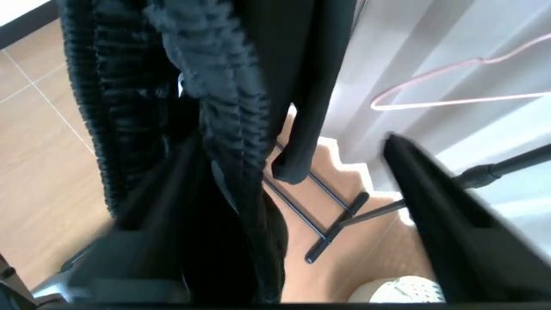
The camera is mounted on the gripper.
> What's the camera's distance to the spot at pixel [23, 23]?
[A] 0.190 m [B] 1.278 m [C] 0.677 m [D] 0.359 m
[B]
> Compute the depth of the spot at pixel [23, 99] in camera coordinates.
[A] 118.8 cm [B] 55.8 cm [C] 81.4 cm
[A]
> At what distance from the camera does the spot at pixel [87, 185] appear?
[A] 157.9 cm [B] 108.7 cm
[B]
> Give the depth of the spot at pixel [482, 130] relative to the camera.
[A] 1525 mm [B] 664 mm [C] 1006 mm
[B]
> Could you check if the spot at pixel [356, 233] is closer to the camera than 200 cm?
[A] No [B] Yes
[B]
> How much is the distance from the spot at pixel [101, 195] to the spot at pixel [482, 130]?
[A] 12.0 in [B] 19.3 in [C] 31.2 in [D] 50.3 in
[D]
